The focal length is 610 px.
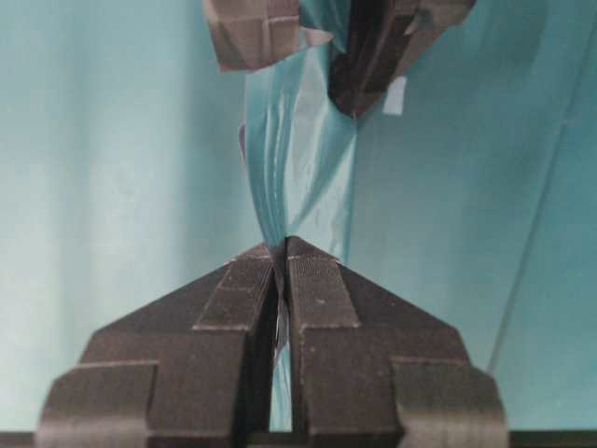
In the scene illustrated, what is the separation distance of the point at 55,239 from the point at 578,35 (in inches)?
11.29

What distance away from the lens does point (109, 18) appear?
27.9 cm

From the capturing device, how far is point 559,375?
379 millimetres

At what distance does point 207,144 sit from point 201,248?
62 millimetres

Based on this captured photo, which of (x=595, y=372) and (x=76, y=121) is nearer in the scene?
(x=76, y=121)

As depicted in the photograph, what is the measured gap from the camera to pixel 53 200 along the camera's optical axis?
32.4 cm

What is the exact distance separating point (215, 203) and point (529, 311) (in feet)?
0.633

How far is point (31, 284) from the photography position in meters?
0.349

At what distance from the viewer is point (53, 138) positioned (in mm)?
307

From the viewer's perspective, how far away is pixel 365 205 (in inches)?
12.77

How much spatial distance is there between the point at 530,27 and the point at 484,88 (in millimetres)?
33

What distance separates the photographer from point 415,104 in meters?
0.298

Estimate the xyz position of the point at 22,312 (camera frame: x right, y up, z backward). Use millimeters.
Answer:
(-161, -47, -358)

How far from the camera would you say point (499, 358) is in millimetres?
373

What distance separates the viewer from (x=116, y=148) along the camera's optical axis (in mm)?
310

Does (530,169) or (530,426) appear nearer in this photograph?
(530,169)

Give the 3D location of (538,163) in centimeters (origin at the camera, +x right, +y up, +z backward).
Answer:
(12.6, 3.6, -31.4)

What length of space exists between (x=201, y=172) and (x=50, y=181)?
80 millimetres

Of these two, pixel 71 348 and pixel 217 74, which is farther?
pixel 71 348

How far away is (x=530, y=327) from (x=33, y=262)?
11.47 inches

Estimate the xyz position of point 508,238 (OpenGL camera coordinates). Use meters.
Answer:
(0.118, -0.003, -0.335)
